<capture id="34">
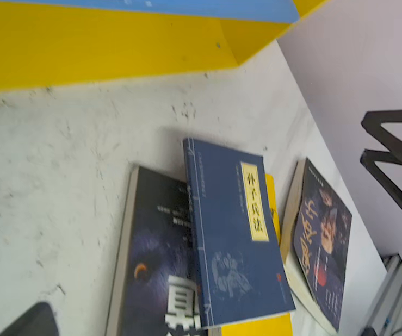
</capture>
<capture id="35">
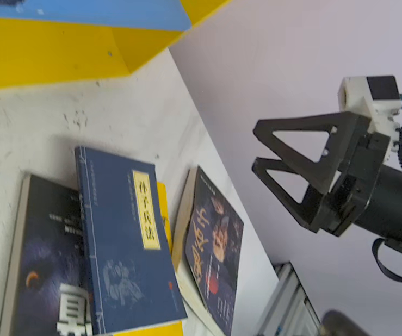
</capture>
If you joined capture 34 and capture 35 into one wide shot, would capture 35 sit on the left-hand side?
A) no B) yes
A
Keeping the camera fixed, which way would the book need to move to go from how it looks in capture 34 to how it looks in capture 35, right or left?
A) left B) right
A
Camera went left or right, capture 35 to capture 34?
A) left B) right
A
